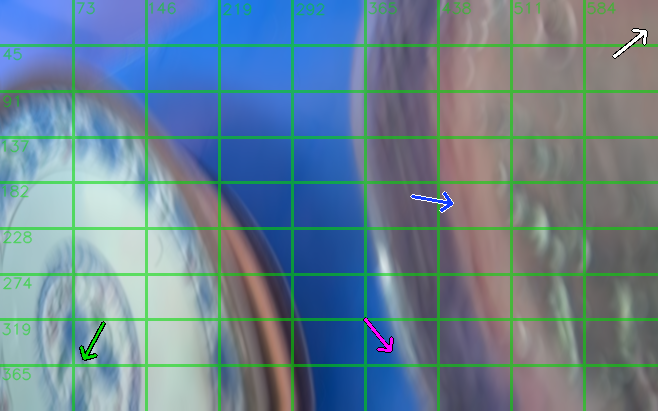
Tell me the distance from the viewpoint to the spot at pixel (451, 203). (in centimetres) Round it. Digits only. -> 11
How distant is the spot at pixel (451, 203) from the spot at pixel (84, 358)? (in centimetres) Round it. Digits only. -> 11
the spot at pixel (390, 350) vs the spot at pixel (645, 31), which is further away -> spot at pixel (390, 350)
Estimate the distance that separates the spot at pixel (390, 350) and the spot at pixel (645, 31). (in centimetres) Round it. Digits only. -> 9
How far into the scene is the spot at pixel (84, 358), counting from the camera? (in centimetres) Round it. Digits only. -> 14
